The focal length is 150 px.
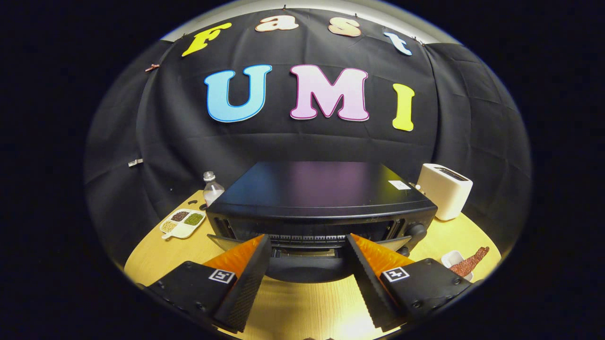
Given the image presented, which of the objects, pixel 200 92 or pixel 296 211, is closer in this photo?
pixel 296 211

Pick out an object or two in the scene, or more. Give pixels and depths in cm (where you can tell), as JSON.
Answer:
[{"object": "white toaster", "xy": [444, 191]}, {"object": "reddish-brown strip", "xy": [470, 261]}, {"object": "black toaster oven", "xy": [322, 198], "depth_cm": 20.0}, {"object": "small white dish", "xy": [451, 259]}, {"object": "small clear bottle", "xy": [211, 189]}]

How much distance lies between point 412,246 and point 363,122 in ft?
2.109

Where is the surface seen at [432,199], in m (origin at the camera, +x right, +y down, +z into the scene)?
(0.457, 0.099, 0.423)

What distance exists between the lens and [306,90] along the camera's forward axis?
0.583 m

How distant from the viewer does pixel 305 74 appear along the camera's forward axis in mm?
549

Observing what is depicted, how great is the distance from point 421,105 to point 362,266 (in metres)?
1.026

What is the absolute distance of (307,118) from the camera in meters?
0.635

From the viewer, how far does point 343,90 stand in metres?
0.593

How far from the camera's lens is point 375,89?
0.597m

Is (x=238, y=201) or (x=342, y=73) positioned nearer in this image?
(x=238, y=201)

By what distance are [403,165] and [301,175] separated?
747 millimetres

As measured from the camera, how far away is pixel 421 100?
2.064 ft

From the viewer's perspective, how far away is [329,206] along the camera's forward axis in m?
0.180

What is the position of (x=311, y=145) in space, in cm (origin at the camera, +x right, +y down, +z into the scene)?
(1.8, -15.6, 67.7)

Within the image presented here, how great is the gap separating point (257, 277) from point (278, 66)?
2.589 feet

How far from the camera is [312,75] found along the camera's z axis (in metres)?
0.553

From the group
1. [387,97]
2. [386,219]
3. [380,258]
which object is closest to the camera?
[380,258]
